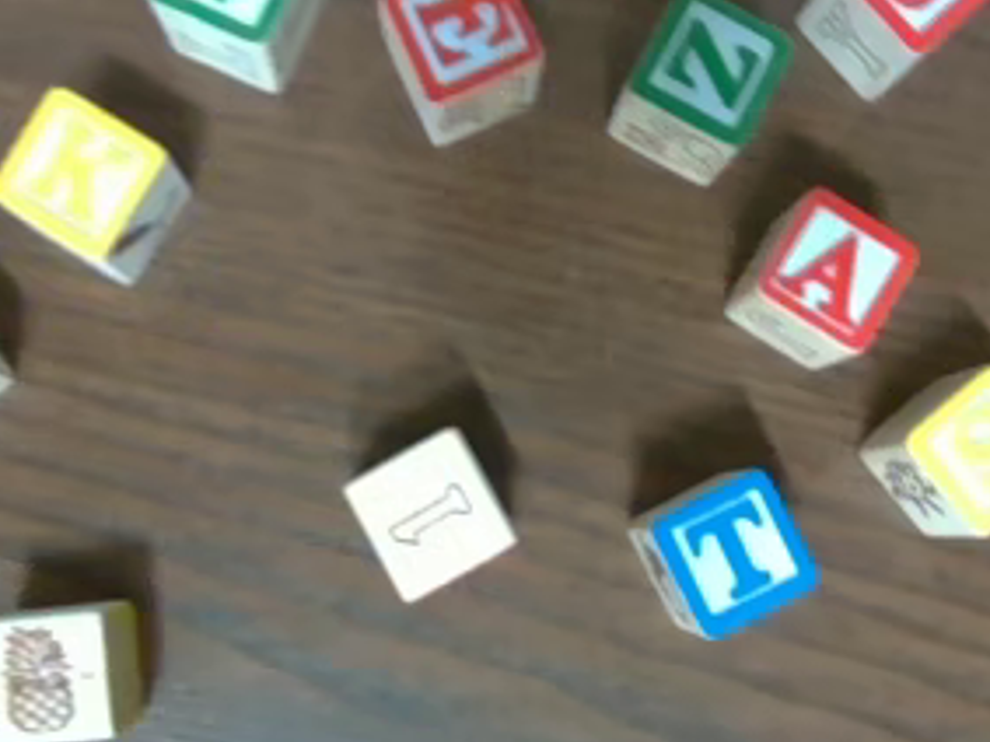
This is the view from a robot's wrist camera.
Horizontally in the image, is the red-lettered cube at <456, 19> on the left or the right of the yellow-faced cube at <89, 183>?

Right

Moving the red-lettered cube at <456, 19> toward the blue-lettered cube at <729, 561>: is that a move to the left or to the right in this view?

Right

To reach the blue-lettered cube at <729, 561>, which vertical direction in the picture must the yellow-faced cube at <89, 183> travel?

Down

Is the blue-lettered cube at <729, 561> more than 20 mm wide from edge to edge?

Yes

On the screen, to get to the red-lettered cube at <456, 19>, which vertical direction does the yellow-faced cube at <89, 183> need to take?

Up

